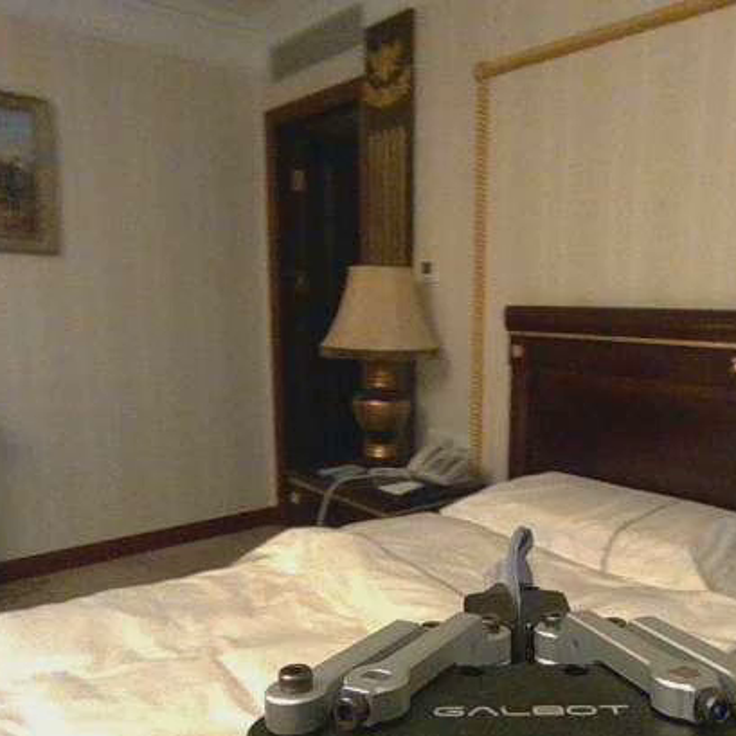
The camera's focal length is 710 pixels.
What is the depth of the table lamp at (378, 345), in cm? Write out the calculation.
Real span: about 59.3 cm
Opposite edges: (358, 423), (400, 266)
Span in the image = sqrt((400 - 358)^2 + (423 - 266)^2) = 163 px
Depth = focal length * real span / span in the image = 710 * 59.3 / 163 = 258.3 cm
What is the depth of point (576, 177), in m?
2.20
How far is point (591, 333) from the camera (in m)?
2.15
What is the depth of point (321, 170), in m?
3.58
